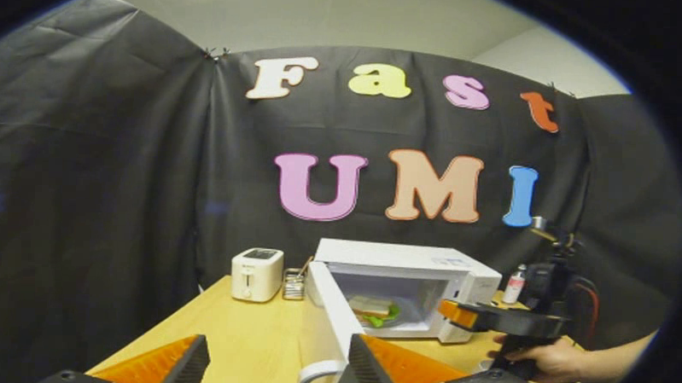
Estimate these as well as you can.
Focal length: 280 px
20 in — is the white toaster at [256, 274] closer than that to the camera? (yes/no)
No

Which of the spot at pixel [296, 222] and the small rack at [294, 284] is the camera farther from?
spot at pixel [296, 222]

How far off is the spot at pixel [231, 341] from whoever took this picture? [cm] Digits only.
48.9

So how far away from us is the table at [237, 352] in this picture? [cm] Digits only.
45.0

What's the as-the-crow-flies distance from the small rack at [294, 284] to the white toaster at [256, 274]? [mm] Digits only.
167

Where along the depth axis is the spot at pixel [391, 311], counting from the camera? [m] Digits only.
0.564

